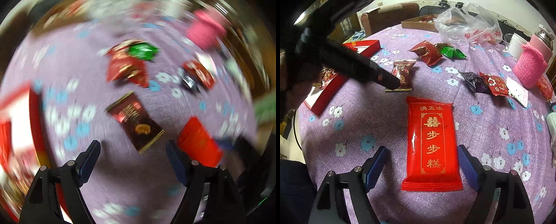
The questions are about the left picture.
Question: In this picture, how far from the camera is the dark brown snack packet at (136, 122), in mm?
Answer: About 131 mm

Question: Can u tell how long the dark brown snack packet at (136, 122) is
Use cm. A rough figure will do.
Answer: About 7 cm

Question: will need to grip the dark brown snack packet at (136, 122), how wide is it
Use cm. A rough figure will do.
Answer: About 4 cm

